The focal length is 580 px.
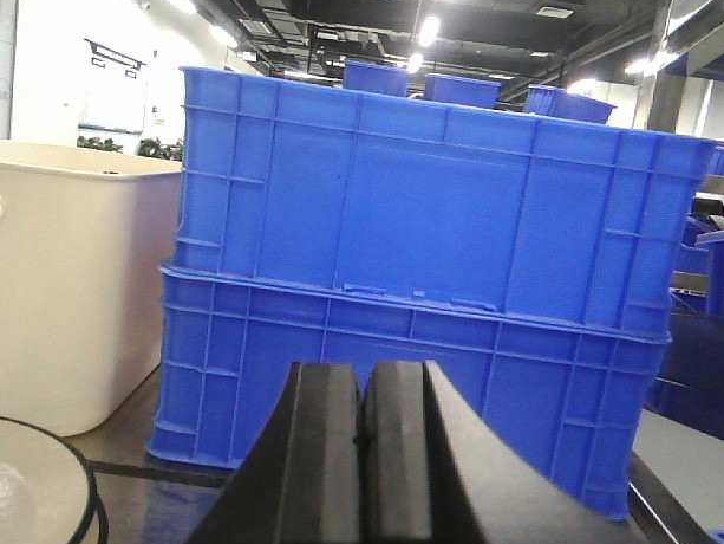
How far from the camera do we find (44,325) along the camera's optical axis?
1.596ft

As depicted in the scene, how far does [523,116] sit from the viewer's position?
1.503ft

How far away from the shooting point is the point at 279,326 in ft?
1.610

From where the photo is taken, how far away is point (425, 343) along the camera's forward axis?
49.3 centimetres

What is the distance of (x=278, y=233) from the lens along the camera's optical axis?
48.0cm

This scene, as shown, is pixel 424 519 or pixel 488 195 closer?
pixel 424 519

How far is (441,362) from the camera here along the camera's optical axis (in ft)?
1.628

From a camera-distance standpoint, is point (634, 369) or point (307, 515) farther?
point (634, 369)

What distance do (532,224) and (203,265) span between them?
27.3cm

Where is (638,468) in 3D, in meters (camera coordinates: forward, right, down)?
(0.568, 0.262, 0.186)

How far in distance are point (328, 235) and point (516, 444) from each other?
239 millimetres

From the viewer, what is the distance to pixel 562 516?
0.069m

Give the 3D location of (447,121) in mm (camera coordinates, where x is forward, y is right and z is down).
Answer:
(460, 67, -120)

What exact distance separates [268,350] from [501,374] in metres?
0.197

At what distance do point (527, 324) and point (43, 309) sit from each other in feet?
1.302

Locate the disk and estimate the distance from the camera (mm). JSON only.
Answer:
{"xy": [28, 481], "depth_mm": 349}

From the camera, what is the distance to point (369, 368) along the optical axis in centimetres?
49.4
